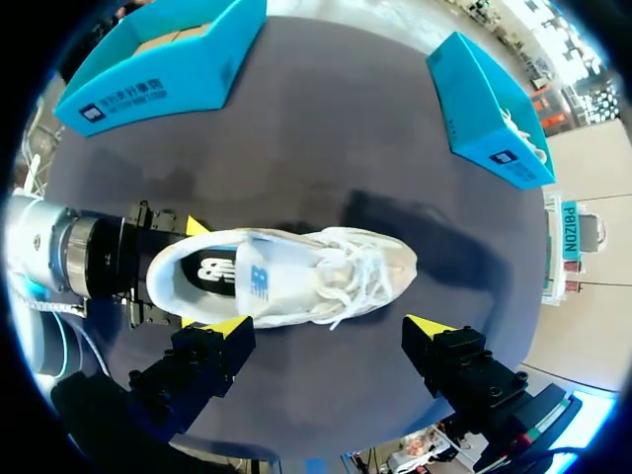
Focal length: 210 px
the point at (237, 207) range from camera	23.8 centimetres
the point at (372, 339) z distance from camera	28.2 centimetres
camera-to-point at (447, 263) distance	32.0 centimetres
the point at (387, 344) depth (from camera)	28.8 centimetres
